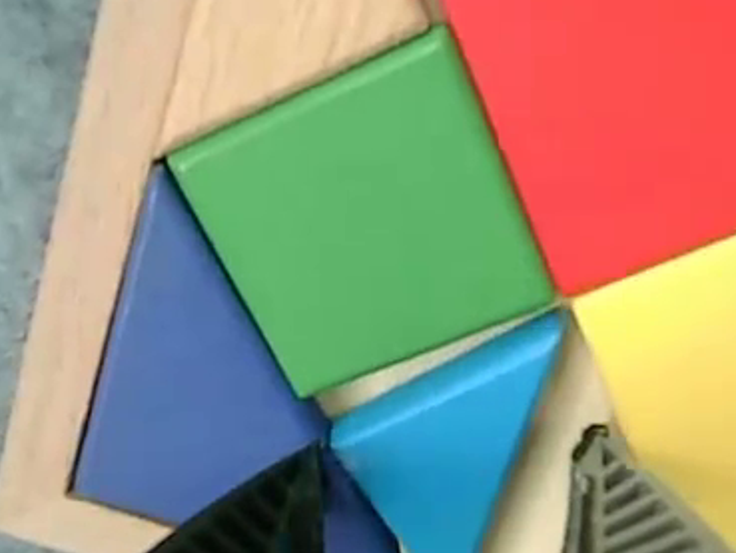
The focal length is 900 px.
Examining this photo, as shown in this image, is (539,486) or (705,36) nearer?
(705,36)

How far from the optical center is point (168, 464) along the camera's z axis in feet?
0.416

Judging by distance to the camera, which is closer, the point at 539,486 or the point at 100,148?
the point at 100,148

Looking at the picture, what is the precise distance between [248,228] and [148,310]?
1.8 cm

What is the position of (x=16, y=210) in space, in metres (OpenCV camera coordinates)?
(-0.047, -0.009, 0.122)

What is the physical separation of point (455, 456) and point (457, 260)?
2.9 centimetres

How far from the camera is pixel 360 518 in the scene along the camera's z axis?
0.132 m

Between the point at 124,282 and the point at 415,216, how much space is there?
39mm

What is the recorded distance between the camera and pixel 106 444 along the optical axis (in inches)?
4.93

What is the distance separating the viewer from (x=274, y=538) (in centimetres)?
10.6

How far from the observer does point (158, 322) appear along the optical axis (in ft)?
0.388

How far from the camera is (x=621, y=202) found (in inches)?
4.33

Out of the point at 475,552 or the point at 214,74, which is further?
the point at 475,552

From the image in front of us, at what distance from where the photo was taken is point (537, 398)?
119 mm

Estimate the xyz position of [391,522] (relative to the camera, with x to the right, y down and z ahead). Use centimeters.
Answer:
(0.3, 3.6, 12.8)

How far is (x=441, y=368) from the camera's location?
12.5cm

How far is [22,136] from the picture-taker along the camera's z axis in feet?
0.388

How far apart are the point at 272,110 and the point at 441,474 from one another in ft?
0.180

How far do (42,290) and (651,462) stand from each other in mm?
85

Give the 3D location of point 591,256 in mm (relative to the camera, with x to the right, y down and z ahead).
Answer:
(28, -2, 113)
